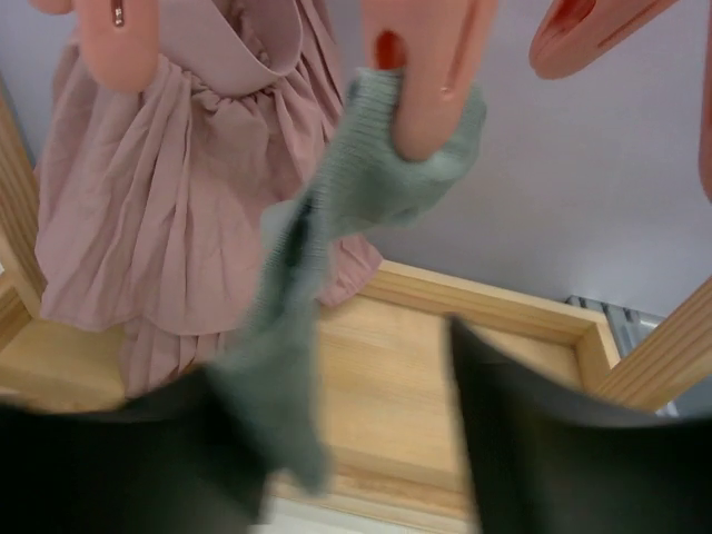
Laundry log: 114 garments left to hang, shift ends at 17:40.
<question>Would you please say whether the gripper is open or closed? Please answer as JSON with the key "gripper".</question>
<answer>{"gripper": "open"}</answer>
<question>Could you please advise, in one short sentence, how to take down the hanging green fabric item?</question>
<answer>Please squeeze the clip open while supporting the fabric, rather than tugging it free.</answer>
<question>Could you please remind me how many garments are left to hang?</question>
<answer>114 garments</answer>
<question>The surface at (149, 307) — depth? I need it in millimetres. Answer in JSON.</question>
<answer>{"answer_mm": 318}</answer>
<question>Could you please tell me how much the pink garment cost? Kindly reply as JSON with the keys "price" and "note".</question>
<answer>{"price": null, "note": "The photo can't show what the garment cost."}</answer>
